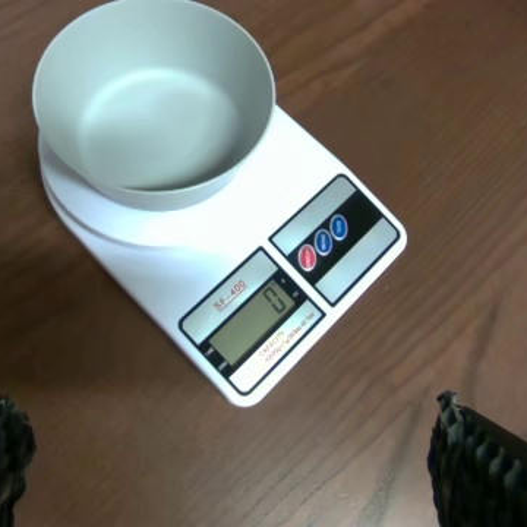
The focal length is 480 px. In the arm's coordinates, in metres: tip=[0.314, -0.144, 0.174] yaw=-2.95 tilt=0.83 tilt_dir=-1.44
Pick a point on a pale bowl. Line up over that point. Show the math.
Pale bowl: at (155, 106)
Going straight down, the gripper lands at: (209, 441)
Error right in the picture ≈ -0.037 m
Error up in the picture ≈ 0.186 m
Picture right, in the arm's axes = (cos(yaw), sin(yaw)) = (cos(-2.95), sin(-2.95)) = (-0.982, -0.190)
Picture up, in the arm's axes = (-sin(yaw), cos(yaw)) = (0.190, -0.982)
Move = error right × picture right + error up × picture up = -0.037 × (-0.982, -0.190) + 0.186 × (0.190, -0.982) = (0.072, -0.176) m
Goal = tip + move = (0.314, -0.144) + (0.072, -0.176) = (0.386, -0.320) m
Distance to move = √(0.072² + (-0.176)²) = 0.190 m
Lined up to begin with (within 0.02 m)? 0.190 ≥ 0.02, so no
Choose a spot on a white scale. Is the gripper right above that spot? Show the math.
White scale: at (327, 300)
Going straight down, the gripper lands at: (209, 441)
Error right in the picture ≈ 0.066 m
Error up in the picture ≈ 0.078 m
Picture right, in the arm's axes = (cos(yaw), sin(yaw)) = (cos(-2.95), sin(-2.95)) = (-0.982, -0.190)
Picture up, in the arm's axes = (-sin(yaw), cos(yaw)) = (0.190, -0.982)
Move = error right × picture right + error up × picture up = 0.066 × (-0.982, -0.190) + 0.078 × (0.190, -0.982) = (-0.050, -0.089) m
Goal = tip + move = (0.314, -0.144) + (-0.050, -0.089) = (0.264, -0.233) m
Distance to move = √((-0.050)² + (-0.089)²) = 0.102 m
Lined up (within 0.02 m)? 0.102 ≥ 0.02, so no
